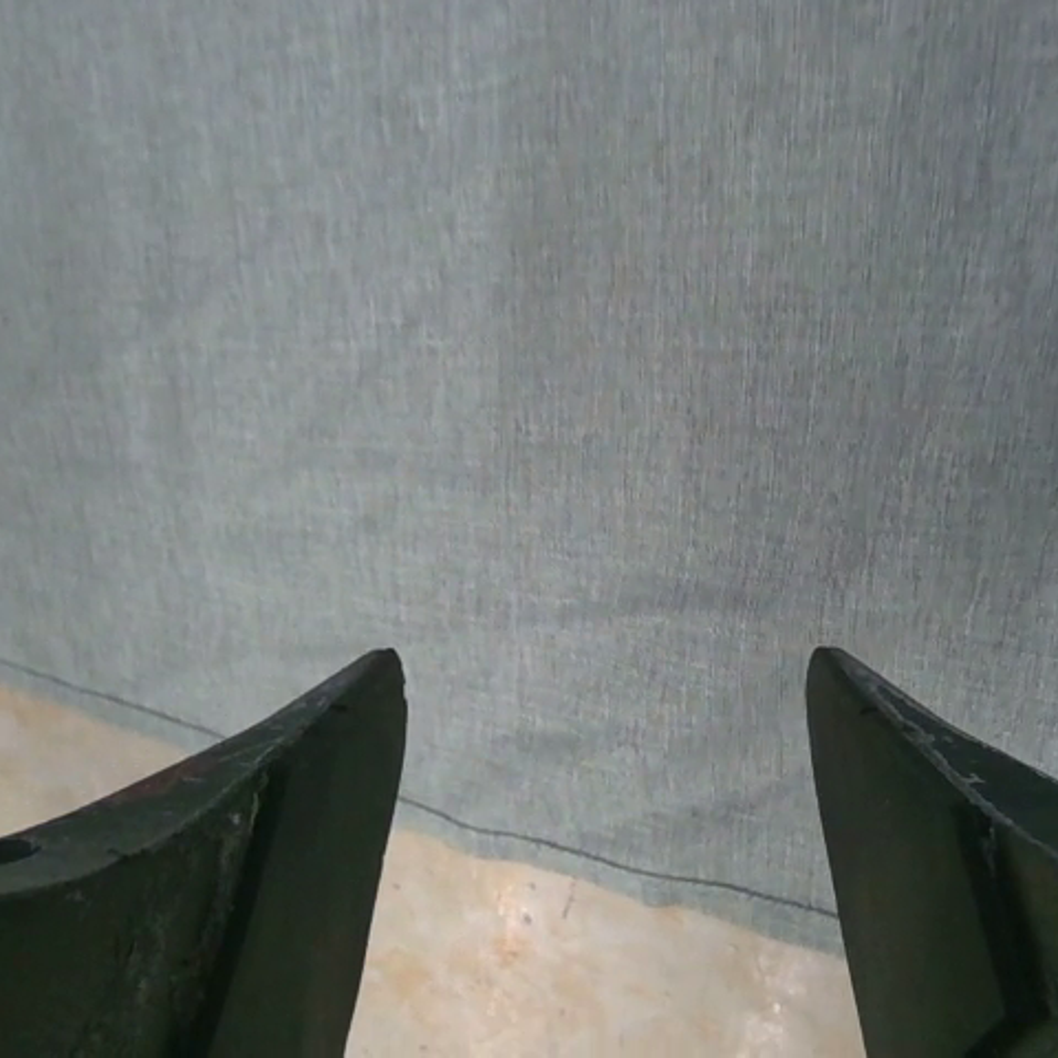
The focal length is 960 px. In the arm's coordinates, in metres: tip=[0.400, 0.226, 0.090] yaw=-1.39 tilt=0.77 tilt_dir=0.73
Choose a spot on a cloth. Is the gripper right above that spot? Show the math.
Cloth: pixel (587, 347)
Spot straight below the gripper: (756, 564)
Gap right in the image ≈ -0.041 m
Gap up in the image ≈ 0.046 m
Image right, in the arm's axes = (cos(yaw), sin(yaw)) = (cos(-1.39), sin(-1.39)) = (0.180, -0.984)
Image up, in the arm's axes = (-sin(yaw), cos(yaw)) = (0.984, 0.180)
Move = gap right × image right + gap up × image up = -0.041 × (0.180, -0.984) + 0.046 × (0.984, 0.180) = (0.038, 0.049) m
New position = tip + move = (0.400, 0.226) + (0.038, 0.049) = (0.438, 0.275) m
Length of the move = √(0.038² + 0.049²) = 0.062 m
Lined up (within 0.02 m)? 0.062 ≥ 0.02, so no
